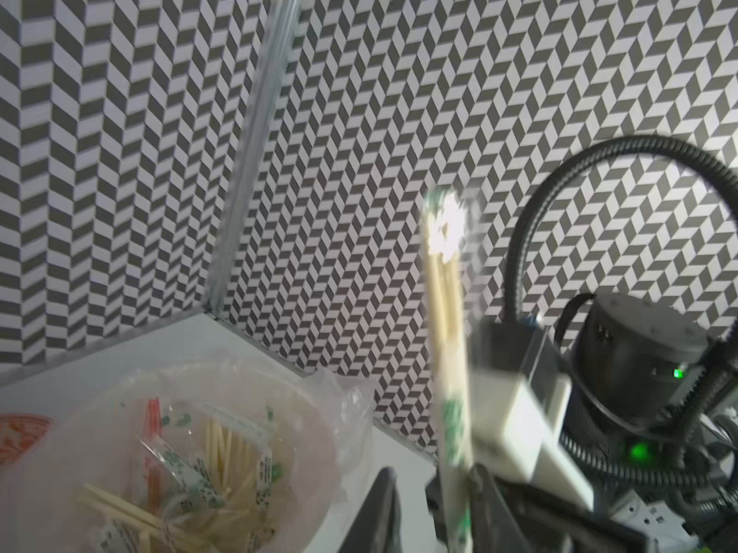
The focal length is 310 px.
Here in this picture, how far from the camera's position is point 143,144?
1.581 ft

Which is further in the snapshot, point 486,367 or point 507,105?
point 507,105

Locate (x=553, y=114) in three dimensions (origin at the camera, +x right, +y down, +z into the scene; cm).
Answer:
(28.4, -23.3, 45.0)

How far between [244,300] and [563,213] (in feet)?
2.219

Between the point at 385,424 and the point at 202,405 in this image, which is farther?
the point at 385,424

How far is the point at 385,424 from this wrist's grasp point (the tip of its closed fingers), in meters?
0.652

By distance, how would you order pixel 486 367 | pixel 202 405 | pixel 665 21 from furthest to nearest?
pixel 665 21
pixel 202 405
pixel 486 367

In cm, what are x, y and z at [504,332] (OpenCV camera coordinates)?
(5.1, 1.9, 10.7)

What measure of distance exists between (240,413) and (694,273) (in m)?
0.660

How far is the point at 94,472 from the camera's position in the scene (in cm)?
24.2

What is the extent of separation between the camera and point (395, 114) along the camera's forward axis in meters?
0.540

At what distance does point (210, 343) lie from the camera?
71.1cm

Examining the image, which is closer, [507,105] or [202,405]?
[202,405]

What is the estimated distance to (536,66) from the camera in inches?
17.59

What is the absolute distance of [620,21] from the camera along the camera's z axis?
0.398 meters

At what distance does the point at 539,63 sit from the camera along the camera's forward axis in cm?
44.5

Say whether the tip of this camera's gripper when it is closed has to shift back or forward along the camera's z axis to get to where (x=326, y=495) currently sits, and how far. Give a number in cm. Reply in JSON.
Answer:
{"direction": "forward", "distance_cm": 16.7}

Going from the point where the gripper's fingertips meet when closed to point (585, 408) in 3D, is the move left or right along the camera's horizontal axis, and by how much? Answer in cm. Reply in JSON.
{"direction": "right", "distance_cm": 10.3}

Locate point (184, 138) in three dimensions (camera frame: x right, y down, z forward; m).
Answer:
(-0.268, -0.190, 0.525)

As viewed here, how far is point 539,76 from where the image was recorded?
44.7 cm

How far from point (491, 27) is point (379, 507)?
0.586 meters

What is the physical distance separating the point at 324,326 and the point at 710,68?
74.1 cm

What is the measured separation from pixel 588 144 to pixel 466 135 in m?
0.186

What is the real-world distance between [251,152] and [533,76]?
0.499m

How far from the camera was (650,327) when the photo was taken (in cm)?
13.7

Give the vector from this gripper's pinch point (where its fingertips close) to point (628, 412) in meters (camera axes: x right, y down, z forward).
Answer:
(0.120, 0.010, 0.048)

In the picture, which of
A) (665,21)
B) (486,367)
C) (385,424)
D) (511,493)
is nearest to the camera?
(511,493)
